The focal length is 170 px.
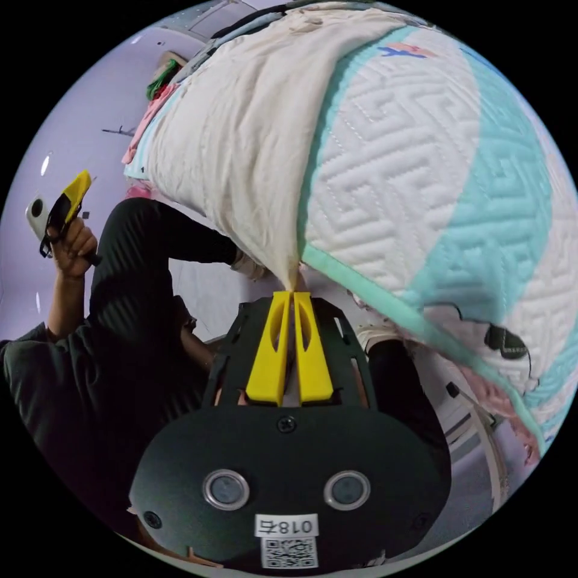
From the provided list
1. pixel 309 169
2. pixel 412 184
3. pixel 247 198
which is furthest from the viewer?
pixel 247 198

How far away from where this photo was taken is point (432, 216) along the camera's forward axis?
0.171ft

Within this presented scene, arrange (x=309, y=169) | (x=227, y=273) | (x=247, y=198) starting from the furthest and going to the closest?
(x=227, y=273) → (x=247, y=198) → (x=309, y=169)

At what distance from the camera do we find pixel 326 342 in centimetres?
7.9

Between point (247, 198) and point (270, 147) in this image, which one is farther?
point (247, 198)

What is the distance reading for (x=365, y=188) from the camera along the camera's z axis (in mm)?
66

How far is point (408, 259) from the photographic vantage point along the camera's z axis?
6.8 centimetres

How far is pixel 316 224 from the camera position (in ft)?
0.299

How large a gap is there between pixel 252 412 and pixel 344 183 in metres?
0.104

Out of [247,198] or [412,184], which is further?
[247,198]

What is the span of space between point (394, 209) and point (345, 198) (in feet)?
0.080

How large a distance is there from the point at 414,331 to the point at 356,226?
6.7cm

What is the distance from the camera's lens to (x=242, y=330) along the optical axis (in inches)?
3.33

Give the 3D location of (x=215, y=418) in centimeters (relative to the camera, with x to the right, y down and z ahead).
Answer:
(-2.5, 4.1, 4.4)

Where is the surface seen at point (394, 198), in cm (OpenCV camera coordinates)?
(4.6, -4.2, 6.0)

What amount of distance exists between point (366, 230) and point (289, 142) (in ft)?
0.208

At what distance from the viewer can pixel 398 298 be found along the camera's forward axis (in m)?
0.080

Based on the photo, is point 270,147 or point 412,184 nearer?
point 412,184

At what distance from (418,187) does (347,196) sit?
1.36 inches

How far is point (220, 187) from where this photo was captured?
117mm

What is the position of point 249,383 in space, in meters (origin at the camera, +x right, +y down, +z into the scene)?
(-0.016, 0.036, 0.061)

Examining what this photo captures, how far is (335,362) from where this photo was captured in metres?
0.070

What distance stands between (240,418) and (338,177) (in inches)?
4.28
